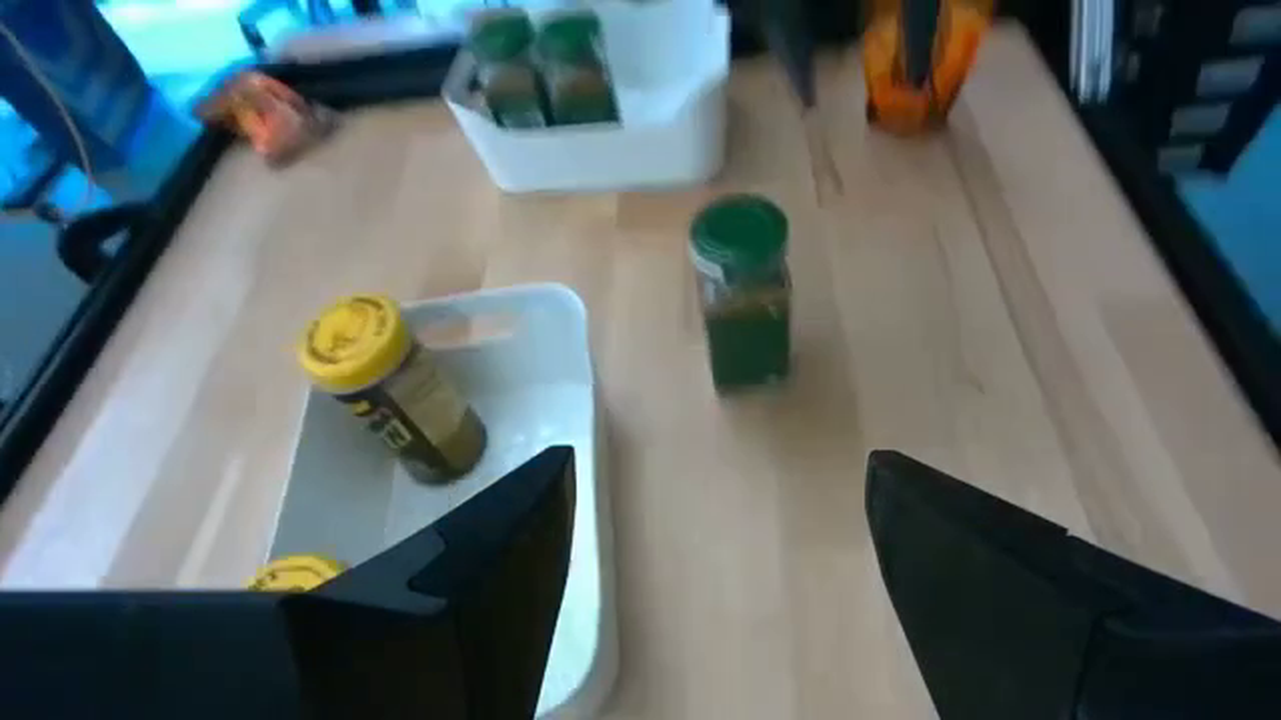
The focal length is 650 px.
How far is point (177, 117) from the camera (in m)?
2.386
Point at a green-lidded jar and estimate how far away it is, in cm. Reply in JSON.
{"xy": [741, 223], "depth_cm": 29.4}
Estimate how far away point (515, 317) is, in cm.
33.7
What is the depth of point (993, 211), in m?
0.419
